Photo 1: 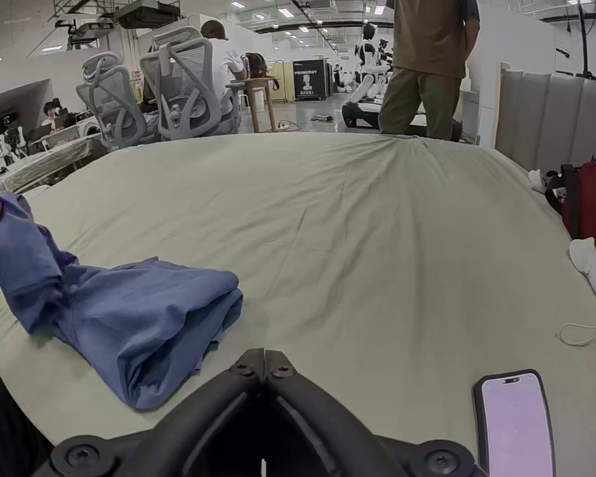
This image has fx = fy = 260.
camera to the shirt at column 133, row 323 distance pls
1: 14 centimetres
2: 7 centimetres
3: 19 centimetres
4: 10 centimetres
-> 3: 19 centimetres
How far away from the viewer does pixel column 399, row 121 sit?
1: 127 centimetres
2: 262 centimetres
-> 1: 127 centimetres
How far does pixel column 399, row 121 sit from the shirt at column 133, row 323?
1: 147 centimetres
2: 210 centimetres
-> 1: 147 centimetres
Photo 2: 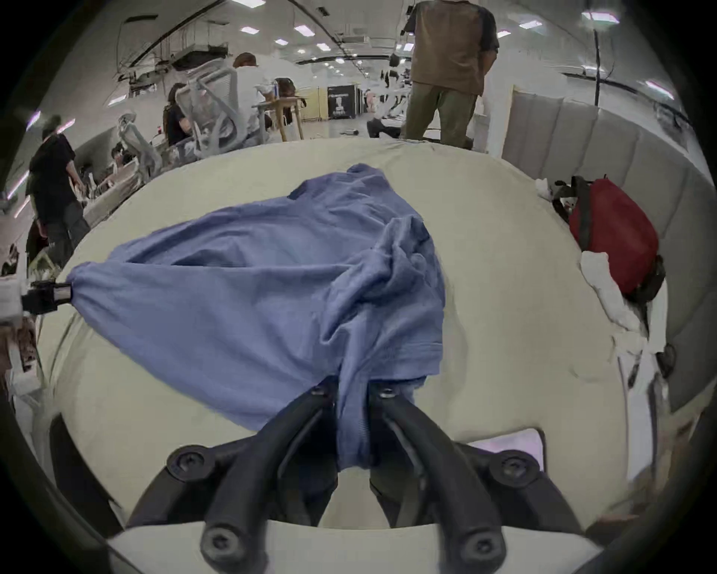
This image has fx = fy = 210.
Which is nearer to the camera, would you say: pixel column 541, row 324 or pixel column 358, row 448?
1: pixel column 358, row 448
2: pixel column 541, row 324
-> 1: pixel column 358, row 448
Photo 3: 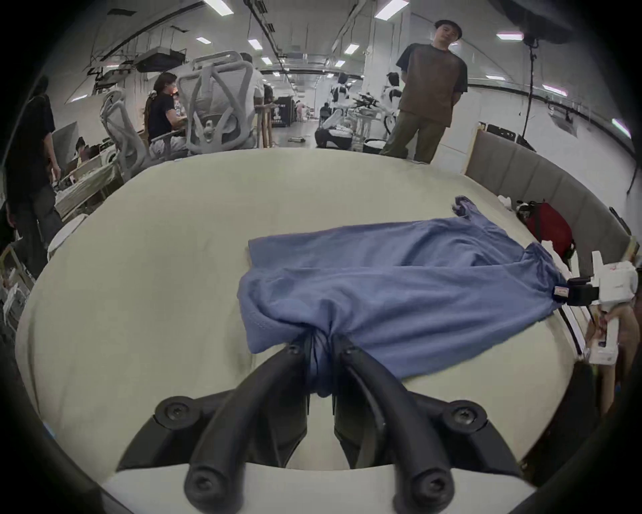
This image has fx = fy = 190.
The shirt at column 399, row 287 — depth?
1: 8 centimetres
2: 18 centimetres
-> 2: 18 centimetres
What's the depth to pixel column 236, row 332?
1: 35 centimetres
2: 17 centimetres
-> 2: 17 centimetres
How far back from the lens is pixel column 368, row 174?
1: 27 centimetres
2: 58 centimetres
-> 2: 58 centimetres
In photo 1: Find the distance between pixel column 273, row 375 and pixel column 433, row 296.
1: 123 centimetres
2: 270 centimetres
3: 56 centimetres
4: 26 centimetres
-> 4: 26 centimetres
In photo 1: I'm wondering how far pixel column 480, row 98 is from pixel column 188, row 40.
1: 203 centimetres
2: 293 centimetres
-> 2: 293 centimetres
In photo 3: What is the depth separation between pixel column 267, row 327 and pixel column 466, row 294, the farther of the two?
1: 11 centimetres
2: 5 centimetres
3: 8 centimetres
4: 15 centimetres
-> 2: 5 centimetres
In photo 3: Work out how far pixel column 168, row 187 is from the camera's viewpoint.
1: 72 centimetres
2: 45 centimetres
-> 2: 45 centimetres
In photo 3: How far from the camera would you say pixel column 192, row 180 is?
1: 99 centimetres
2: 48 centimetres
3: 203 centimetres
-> 2: 48 centimetres
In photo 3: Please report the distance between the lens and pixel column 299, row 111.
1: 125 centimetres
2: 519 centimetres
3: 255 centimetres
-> 2: 519 centimetres
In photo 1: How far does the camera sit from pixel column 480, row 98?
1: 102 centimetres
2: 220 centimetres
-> 2: 220 centimetres
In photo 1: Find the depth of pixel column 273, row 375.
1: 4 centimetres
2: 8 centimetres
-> 2: 8 centimetres
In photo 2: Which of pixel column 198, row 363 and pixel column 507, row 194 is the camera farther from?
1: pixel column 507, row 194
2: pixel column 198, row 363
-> 1: pixel column 507, row 194
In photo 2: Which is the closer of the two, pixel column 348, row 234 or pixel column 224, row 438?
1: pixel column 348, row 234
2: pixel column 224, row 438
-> 2: pixel column 224, row 438
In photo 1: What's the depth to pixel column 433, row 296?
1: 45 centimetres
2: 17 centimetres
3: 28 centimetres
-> 3: 28 centimetres
